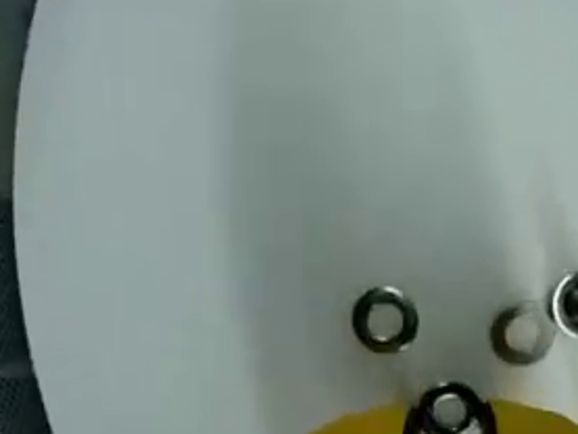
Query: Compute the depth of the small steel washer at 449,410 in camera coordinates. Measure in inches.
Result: 4.4 inches from the camera.
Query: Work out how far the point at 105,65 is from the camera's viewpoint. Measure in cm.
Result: Approximately 17.2 centimeters.
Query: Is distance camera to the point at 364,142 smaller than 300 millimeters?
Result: yep
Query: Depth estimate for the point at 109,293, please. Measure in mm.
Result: The depth is 155 millimeters.
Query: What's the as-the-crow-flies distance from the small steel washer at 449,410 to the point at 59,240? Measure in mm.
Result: The distance is about 158 millimeters.
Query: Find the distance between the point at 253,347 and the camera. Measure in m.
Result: The camera is 0.134 meters from the point at 253,347.
